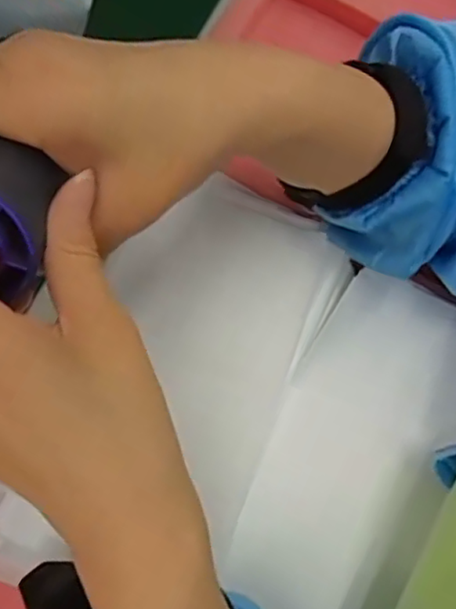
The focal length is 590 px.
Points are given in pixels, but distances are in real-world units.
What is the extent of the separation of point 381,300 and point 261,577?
0.584ft

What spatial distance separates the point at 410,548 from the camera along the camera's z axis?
0.325m

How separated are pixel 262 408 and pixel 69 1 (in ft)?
1.037

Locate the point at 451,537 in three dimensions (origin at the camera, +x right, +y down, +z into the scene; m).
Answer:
(0.101, 0.107, 0.278)

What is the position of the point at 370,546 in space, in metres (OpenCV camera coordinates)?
(0.076, 0.132, 0.327)

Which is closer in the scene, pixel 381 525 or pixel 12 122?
pixel 12 122

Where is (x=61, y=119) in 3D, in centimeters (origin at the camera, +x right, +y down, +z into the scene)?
(-5.6, -6.1, 19.3)

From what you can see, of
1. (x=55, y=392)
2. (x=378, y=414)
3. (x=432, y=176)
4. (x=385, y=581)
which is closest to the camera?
(x=55, y=392)

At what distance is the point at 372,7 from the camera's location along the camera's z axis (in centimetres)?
50.3

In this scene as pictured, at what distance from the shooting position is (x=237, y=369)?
0.356 meters

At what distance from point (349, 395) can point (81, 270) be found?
21.0 cm

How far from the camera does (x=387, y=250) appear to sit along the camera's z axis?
332 mm

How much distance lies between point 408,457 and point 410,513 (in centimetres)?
3.0

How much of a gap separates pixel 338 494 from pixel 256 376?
80 millimetres

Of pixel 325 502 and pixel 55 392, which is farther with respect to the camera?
pixel 325 502

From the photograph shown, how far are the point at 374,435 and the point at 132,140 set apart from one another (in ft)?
0.745

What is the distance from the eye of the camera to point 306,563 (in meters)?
0.324

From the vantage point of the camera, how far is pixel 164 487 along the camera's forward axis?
0.190 m

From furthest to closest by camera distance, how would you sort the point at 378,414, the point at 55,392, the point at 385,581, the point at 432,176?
the point at 378,414
the point at 385,581
the point at 432,176
the point at 55,392

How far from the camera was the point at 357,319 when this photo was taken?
37.3 centimetres

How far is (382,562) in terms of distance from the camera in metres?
0.324

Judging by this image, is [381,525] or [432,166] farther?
[381,525]

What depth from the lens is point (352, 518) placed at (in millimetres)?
333
